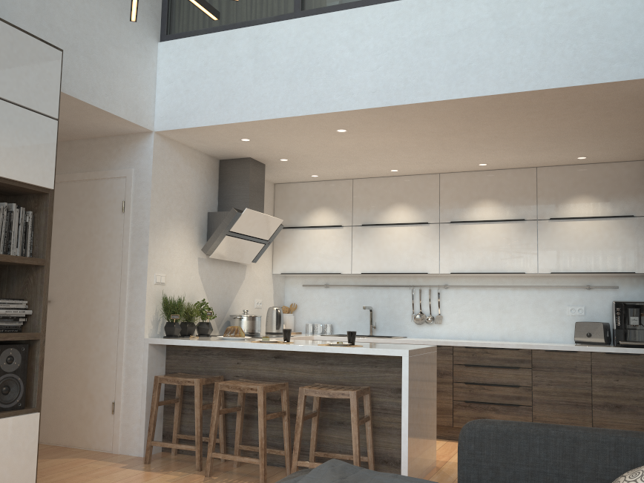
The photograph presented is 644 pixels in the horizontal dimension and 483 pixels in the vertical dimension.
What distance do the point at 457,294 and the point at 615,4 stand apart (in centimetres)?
316

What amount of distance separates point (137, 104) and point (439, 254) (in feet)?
9.90

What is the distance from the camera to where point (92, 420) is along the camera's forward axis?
4876mm

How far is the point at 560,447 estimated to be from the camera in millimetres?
2469

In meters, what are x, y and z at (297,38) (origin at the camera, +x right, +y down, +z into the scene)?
(-0.17, -1.41, 4.57)

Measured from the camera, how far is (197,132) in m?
4.95

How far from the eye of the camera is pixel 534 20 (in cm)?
398

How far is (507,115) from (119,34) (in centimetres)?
274

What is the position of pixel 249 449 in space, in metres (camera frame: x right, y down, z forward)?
(-0.49, 1.40, 4.41)

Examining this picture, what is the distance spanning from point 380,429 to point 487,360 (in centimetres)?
169

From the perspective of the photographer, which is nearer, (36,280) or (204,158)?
(36,280)

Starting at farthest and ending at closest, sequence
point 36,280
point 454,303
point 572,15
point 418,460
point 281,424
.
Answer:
1. point 454,303
2. point 281,424
3. point 418,460
4. point 572,15
5. point 36,280

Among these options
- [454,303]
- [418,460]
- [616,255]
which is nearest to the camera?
[418,460]

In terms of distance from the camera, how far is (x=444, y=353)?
18.9 feet

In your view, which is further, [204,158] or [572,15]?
[204,158]

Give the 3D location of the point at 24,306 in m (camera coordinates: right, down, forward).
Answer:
(-1.58, 0.35, 3.45)

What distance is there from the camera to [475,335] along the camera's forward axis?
6.25 metres

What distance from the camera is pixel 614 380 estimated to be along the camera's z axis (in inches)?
206

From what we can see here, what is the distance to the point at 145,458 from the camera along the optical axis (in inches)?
176

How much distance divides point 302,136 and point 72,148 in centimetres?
187

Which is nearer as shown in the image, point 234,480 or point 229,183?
point 234,480

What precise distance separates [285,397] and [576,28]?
2.87 m

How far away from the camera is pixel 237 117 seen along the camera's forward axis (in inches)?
185
